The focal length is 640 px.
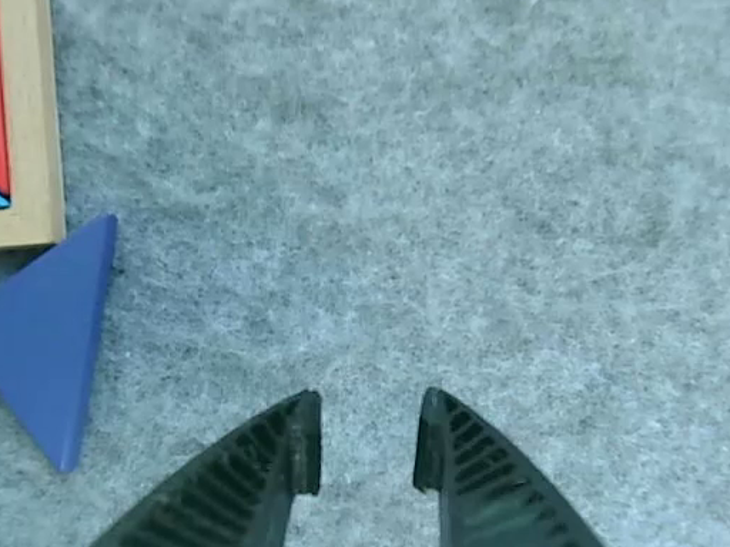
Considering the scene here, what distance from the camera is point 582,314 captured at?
17.3 cm

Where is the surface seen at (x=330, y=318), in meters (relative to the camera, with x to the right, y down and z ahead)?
(-0.009, 0.012, 0.169)

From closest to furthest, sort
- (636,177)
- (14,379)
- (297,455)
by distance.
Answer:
(297,455), (14,379), (636,177)

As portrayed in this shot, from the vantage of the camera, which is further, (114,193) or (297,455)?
(114,193)

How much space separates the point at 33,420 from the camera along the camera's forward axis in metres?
0.154

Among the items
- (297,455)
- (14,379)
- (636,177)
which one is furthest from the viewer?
(636,177)

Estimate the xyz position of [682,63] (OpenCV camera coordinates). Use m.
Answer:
(0.086, -0.057, 0.177)

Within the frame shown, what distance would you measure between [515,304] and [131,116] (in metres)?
0.112

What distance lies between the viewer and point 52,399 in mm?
155

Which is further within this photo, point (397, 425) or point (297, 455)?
point (397, 425)

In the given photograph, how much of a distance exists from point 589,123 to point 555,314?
0.171 feet

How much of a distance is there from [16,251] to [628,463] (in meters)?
0.169

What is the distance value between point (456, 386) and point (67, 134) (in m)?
0.121

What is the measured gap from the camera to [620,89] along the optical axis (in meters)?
0.176

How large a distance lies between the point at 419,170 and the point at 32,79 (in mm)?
99

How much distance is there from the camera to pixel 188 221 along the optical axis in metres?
0.168

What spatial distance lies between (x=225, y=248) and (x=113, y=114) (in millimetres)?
45

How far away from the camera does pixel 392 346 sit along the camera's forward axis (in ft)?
0.556

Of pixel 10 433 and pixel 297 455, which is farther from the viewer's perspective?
pixel 10 433

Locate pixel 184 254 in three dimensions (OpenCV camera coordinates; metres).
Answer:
(-0.047, -0.005, 0.167)

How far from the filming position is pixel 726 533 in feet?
0.565

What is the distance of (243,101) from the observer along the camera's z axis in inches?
6.69

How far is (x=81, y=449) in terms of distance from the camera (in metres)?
0.163
